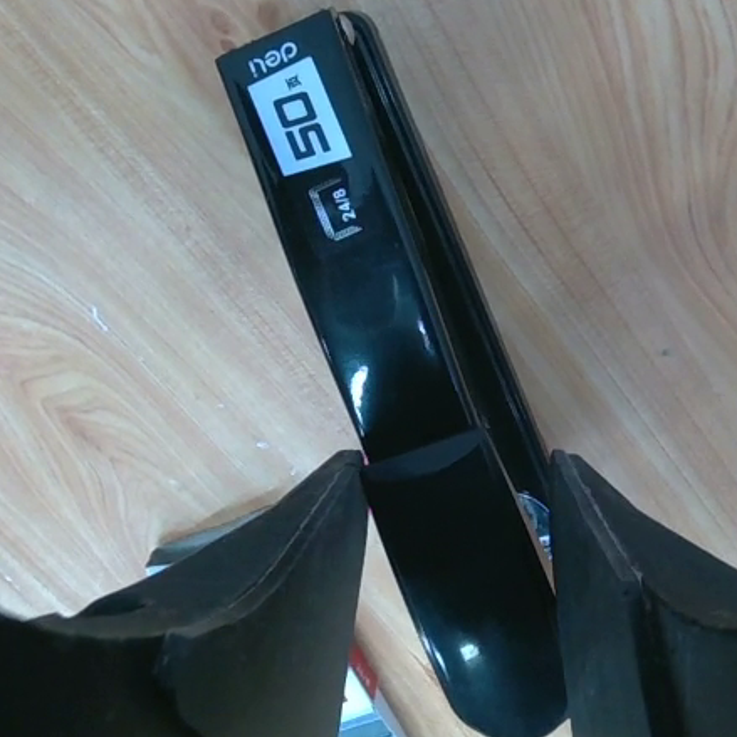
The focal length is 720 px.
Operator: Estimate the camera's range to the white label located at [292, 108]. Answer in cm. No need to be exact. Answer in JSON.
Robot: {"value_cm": 13}
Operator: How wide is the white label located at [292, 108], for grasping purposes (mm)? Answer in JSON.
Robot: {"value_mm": 13}
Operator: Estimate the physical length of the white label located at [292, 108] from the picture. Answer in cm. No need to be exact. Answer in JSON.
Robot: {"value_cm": 2}
